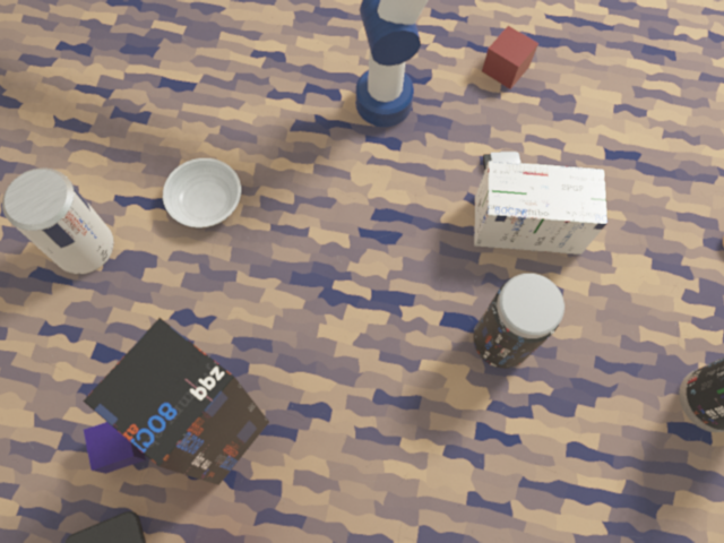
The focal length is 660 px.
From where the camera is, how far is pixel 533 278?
1.935 feet

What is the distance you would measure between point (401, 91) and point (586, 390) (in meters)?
0.393

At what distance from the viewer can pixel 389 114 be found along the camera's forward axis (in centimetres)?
76.7

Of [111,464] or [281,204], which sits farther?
[281,204]

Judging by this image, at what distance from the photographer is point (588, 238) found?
2.289ft

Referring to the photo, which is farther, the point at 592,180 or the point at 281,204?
the point at 281,204

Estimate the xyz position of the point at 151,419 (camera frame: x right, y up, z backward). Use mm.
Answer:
(-145, -101, -451)

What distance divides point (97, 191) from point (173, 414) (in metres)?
0.400

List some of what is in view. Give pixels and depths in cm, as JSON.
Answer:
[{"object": "block", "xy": [110, 449], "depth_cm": 61.5}, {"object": "cube", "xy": [509, 57], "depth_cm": 78.2}]

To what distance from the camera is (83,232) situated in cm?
65.6

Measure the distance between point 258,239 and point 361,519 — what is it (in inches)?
12.48

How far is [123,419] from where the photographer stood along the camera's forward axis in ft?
1.478

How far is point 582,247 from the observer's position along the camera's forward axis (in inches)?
28.35

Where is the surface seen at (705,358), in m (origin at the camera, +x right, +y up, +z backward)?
(0.364, -0.092, -0.698)

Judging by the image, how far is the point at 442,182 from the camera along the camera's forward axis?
769 mm

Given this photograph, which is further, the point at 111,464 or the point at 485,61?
the point at 485,61

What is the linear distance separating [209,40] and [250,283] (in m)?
0.338

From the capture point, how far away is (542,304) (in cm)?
58.1
